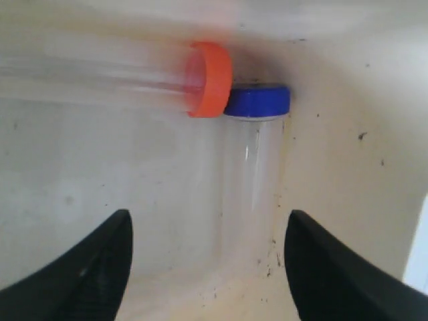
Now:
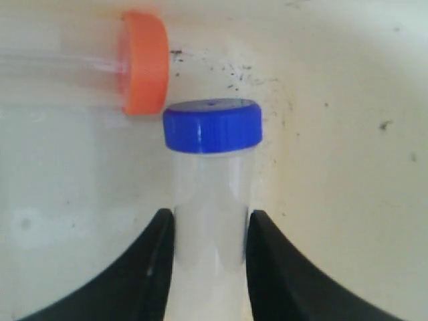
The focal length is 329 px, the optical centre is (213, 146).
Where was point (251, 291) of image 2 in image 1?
on the gripper
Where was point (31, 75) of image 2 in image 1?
[97, 65]
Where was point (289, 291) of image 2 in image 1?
on the gripper
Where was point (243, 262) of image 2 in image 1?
moved
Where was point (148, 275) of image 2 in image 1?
on the gripper
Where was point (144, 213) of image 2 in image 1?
[166, 188]
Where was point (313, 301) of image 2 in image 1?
on the gripper
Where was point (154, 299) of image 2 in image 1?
on the gripper
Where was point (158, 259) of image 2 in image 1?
on the gripper
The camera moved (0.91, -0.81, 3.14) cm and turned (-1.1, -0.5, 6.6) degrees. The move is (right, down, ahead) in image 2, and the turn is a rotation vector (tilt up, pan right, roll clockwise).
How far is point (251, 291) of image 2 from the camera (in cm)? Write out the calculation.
Match in image 1: it moves with the camera, so can't triangulate
Depth by eye ≈ 10.1 cm
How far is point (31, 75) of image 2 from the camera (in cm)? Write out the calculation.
Match in image 1: (97, 65)
Lens distortion: small
Corrected for the turn = (97, 65) rotated by (1.1, 0.5, -6.6) degrees = (91, 72)
Shift in x = 91 − 31 = 60 px
Pixels from centre = 91 − 213 = -122 px
Depth = (focal length × move right − pixels from centre × move ahead) / shift = (329 × 0.91 − (-122) × 3.14) / 60 = (299.39 − (-383.08)) / 60 = 682.47 / 60 = 11.4 cm
